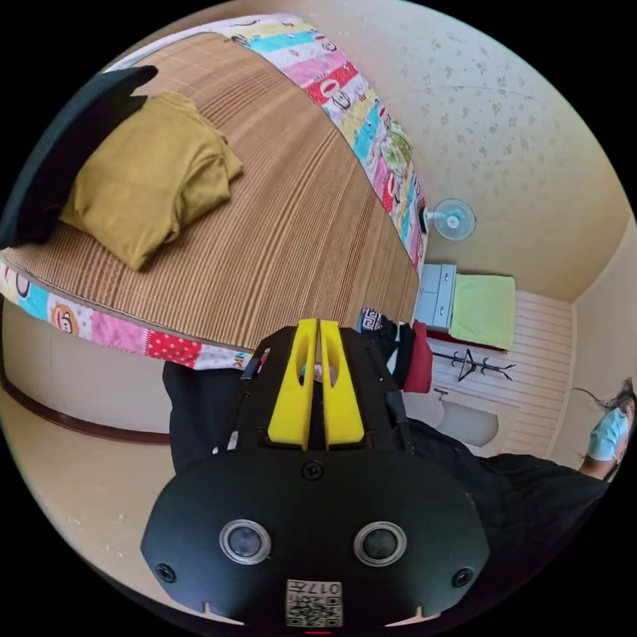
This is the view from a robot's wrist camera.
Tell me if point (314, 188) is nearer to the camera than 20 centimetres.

no

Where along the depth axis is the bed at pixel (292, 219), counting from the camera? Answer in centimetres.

48 centimetres or so.

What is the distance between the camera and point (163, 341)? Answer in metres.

0.30 metres from the camera.

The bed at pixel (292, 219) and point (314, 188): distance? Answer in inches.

About 6 inches, straight-line.

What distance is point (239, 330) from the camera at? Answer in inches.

Depth: 17 inches.

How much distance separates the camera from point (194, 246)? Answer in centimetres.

That's 32 centimetres.

